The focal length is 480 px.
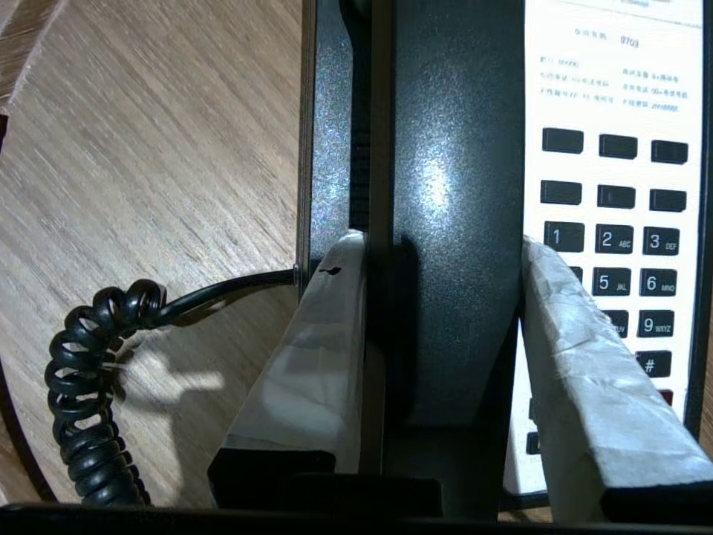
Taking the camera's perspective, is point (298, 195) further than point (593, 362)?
Yes

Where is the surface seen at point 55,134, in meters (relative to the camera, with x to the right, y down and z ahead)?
(-0.104, -0.046, 0.176)

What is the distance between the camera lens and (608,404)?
3.00 inches

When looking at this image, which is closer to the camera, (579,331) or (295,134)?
(579,331)

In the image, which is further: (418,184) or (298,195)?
(298,195)

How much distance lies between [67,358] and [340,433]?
0.368ft

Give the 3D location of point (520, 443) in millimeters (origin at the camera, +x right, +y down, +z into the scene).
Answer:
(56, 60, 159)

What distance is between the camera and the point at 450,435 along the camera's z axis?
0.115 m

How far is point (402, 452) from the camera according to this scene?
0.115m

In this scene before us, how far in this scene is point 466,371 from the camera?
0.114m

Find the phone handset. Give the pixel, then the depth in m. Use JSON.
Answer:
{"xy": [454, 185], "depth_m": 0.115}

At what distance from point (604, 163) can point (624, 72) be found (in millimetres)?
34

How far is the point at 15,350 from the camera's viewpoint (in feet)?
0.547

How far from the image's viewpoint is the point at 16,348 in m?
0.167

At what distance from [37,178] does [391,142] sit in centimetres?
13.1

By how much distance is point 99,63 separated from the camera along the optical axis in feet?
0.595

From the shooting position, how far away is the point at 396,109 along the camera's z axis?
0.376 ft
